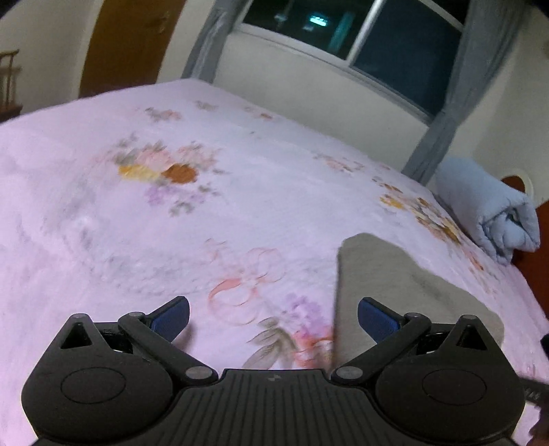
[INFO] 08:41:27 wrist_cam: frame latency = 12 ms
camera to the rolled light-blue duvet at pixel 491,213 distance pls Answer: ~83 cm
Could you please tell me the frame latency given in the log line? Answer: The frame latency is 12 ms.
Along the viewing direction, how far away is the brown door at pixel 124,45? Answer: ~134 cm
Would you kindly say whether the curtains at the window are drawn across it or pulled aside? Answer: Pulled aside
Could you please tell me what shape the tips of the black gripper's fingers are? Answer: The tips of the black gripper's fingers are rounded.
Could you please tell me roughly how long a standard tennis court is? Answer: A standard tennis court is about 23.8 metres long.
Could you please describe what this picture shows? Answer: The picture shows a black gripper above a bed with a pale floral sheet, with grey fabric and a light-blue bundle on it, and a window with grey curtains behind.
